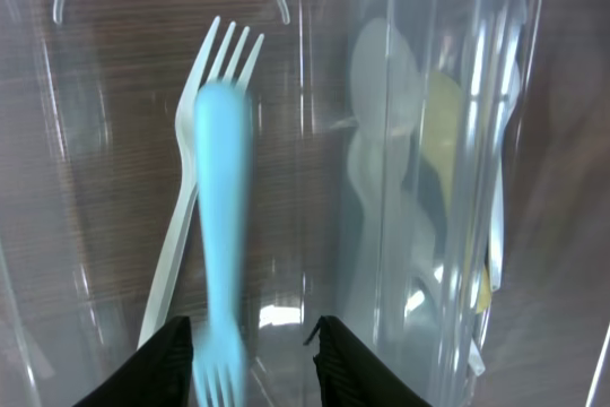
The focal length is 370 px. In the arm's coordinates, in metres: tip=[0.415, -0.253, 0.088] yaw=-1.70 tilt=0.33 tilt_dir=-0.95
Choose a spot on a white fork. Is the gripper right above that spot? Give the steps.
White fork: pixel (173, 247)
Where the gripper would land: (210, 228)
Gap right in the picture: about -0.019 m
Gap up in the picture: about -0.010 m
Picture right, in the arm's axes = (cos(yaw), sin(yaw)) = (cos(-1.70), sin(-1.70)) = (-0.129, -0.992)
Picture up, in the arm's axes = (-sin(yaw), cos(yaw)) = (0.992, -0.129)
Move = gap right * picture right + gap up * picture up = -0.019 * (-0.129, -0.992) + (-0.010) * (0.992, -0.129) = (-0.007, 0.020) m
New position = tip + move = (0.415, -0.253) + (-0.007, 0.020) = (0.408, -0.233) m
Distance to move = sqrt((-0.007)^2 + 0.020^2) = 0.021 m
Lined up (within 0.02 m)? 0.021 >= 0.02, so no
